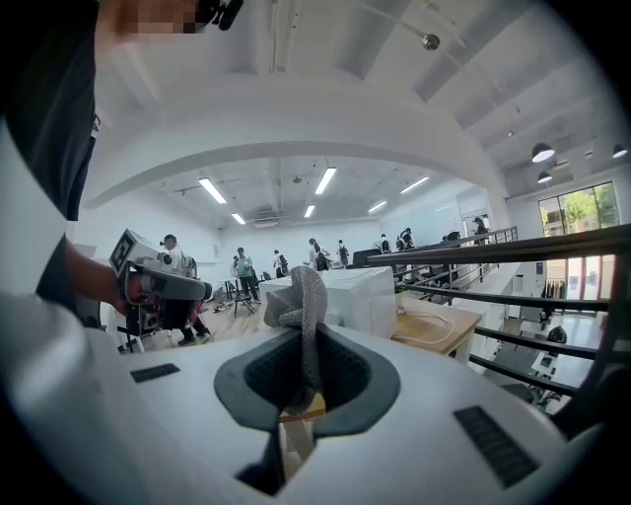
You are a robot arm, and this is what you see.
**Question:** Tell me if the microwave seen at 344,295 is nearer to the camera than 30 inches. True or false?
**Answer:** True.

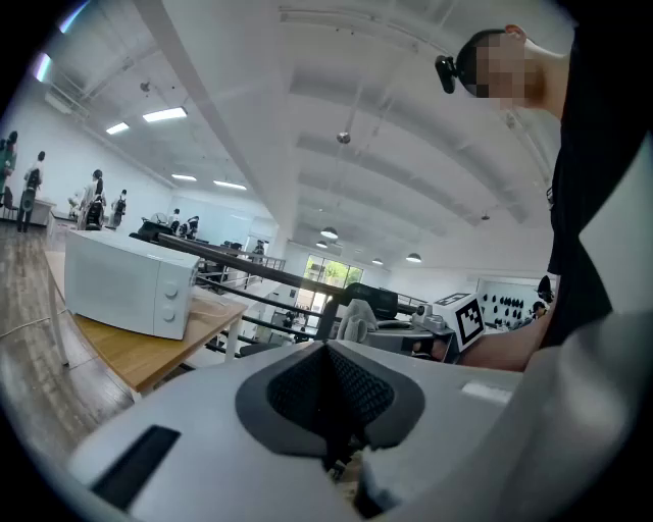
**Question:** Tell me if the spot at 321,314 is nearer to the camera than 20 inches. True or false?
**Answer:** False.

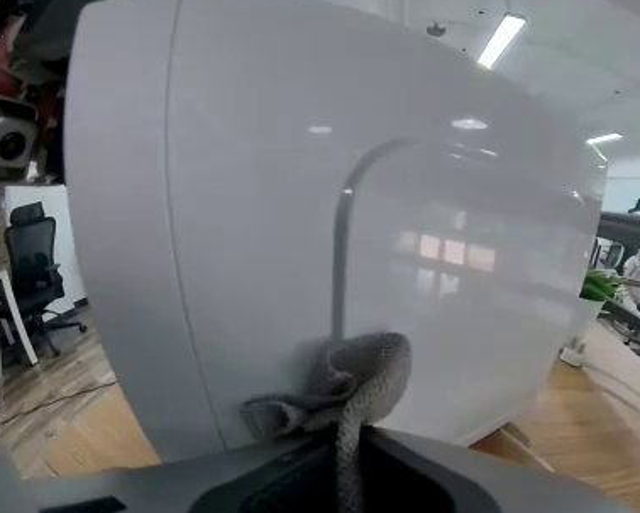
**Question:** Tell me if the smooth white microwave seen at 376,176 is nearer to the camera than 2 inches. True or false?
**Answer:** False.

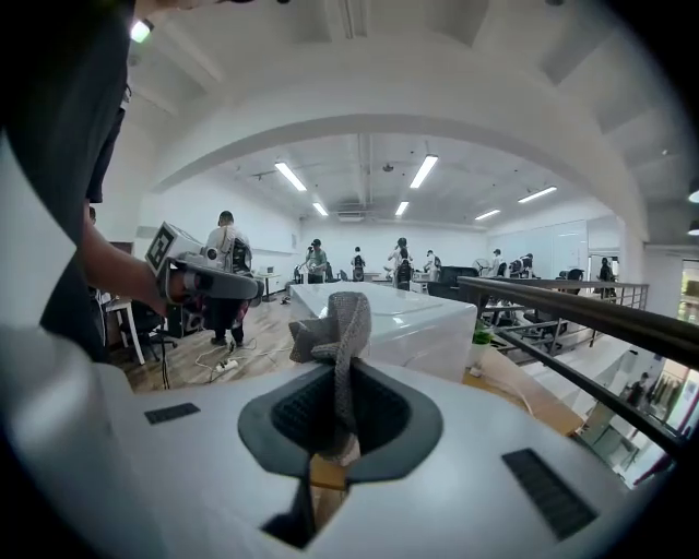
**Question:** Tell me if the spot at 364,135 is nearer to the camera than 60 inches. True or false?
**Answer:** False.

